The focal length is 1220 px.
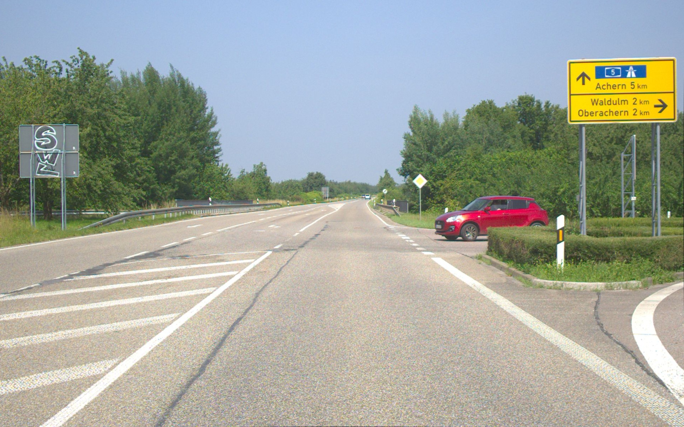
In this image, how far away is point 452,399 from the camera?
917 centimetres

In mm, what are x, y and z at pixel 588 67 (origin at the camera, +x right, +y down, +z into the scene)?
(5131, -2921, 25205)

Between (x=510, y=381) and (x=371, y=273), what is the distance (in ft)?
44.7

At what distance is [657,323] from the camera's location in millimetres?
14556

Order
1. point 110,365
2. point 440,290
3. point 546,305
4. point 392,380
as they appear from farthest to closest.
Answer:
point 440,290, point 546,305, point 110,365, point 392,380

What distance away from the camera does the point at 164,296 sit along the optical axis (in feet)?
59.1

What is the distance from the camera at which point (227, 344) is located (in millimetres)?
12364

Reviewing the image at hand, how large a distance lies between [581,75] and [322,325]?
12862mm

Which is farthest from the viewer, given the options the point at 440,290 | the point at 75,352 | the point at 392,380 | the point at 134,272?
the point at 134,272

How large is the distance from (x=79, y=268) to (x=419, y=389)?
16.2m

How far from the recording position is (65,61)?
2793 inches

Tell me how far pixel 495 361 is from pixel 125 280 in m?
11.4

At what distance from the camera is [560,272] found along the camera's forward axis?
20.5 metres

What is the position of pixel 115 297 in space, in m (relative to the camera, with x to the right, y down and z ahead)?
(-3.27, 1.28, 17.83)

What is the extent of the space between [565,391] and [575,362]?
1580 mm

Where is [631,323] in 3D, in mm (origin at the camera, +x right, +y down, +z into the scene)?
(3484, 1356, 14605)

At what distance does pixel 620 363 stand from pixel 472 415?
3.10m

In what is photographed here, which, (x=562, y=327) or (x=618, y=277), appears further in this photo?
(x=618, y=277)

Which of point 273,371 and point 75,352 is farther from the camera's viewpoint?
point 75,352

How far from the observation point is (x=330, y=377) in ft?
33.4

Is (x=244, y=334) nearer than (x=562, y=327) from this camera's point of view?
Yes

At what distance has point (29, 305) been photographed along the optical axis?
54.3 feet

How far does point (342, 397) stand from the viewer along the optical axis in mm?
9177
